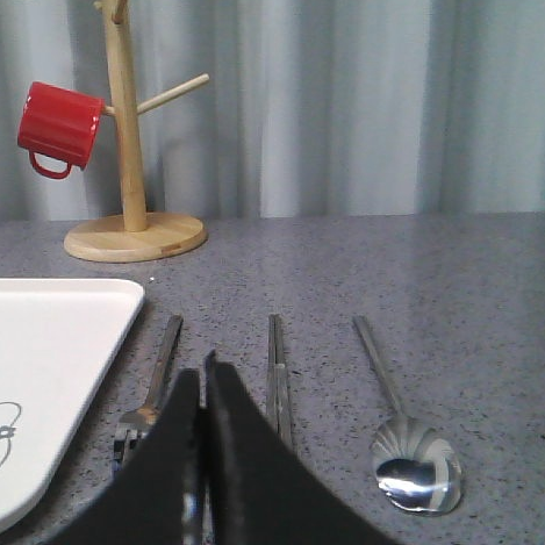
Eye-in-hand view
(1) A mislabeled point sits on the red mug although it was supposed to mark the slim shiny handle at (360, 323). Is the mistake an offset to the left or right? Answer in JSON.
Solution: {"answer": "left"}
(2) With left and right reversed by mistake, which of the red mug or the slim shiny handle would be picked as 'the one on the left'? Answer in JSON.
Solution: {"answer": "the slim shiny handle"}
